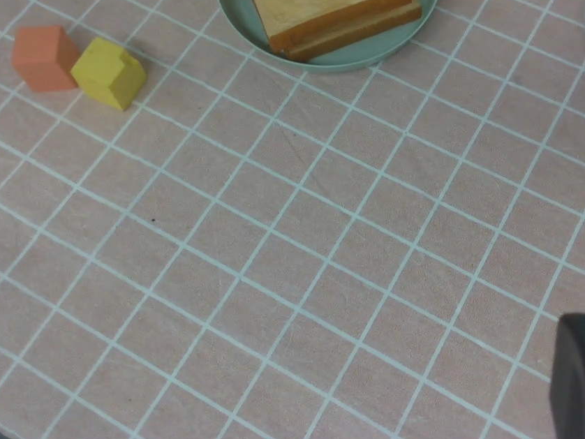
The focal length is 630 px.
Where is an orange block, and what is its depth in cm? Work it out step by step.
Location: (46, 51)
Opposite edges: (44, 26), (47, 90)
Apparent span = √((47 − 44)² + (90 − 26)²) = 64 px
True span ≈ 4.9 cm
Distance from the camera = focal length × true span ÷ apparent span = 630 × 4.9 ÷ 64 = 48.2 cm
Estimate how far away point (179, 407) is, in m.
0.414
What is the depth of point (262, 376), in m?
0.421
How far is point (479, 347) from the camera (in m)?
0.426
